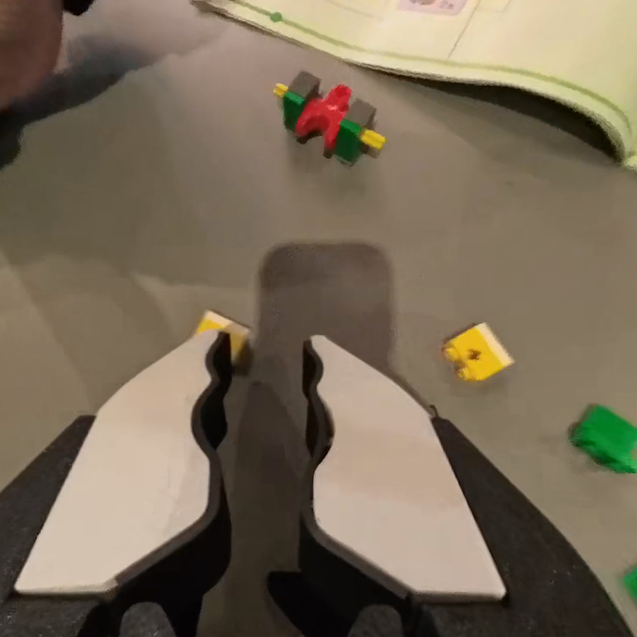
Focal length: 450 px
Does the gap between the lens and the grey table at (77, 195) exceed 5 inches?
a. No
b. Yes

b. Yes

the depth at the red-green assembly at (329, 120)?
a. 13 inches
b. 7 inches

b. 7 inches

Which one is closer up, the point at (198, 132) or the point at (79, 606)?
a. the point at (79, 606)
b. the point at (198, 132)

a. the point at (79, 606)

